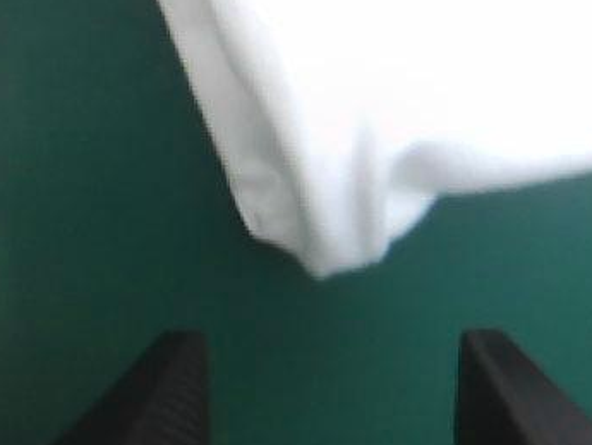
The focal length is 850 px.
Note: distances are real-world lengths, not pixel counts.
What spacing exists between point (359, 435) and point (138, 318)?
0.05 m

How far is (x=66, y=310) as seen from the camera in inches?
5.92

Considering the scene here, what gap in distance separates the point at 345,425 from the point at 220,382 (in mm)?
26

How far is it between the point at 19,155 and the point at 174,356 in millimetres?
53

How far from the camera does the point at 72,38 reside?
13.6 cm

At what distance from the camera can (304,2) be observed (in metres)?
0.14

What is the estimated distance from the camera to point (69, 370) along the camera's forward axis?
0.506ft

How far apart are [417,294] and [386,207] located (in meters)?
0.02

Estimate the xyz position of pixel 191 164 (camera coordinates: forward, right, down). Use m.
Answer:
(0.145, -0.018, -0.010)

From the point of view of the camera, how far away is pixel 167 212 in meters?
0.15

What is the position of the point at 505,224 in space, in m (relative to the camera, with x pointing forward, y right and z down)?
(0.154, 0.038, 0.000)

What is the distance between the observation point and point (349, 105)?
0.463 feet

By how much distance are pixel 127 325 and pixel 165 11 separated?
0.06 m

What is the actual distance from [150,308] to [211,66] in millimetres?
44

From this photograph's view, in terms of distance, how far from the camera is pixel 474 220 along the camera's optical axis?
0.15 metres

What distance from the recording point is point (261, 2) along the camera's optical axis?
0.444 feet

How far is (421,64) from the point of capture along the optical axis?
0.14 metres

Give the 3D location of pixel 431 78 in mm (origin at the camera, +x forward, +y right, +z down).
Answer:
(144, 23, -25)
